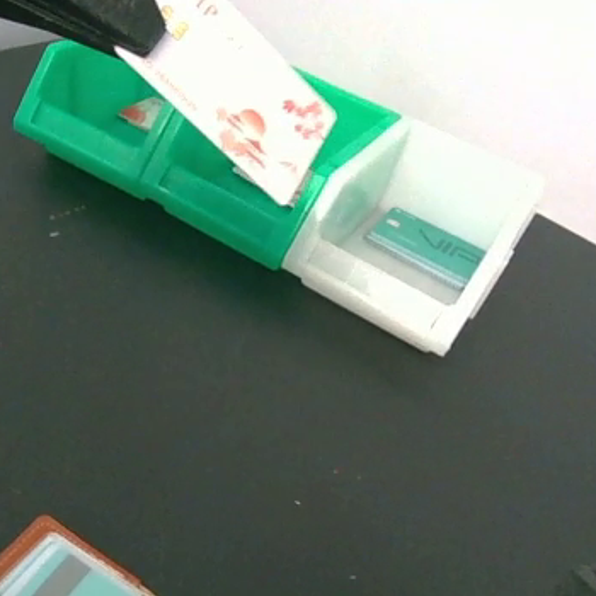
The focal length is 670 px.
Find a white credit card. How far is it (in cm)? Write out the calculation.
Pixel: (213, 65)
Endpoints: (163, 17), (312, 157)
Size in the image = √((312 − 163)² + (157 − 17)²) = 204 px
Physical size ≈ 7.8 cm
Depth = focal length × physical size / size in the image = 670 × 7.8 / 204 = 25.6 cm
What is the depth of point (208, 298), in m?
0.451
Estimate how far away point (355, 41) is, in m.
0.669
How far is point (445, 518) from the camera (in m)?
0.357
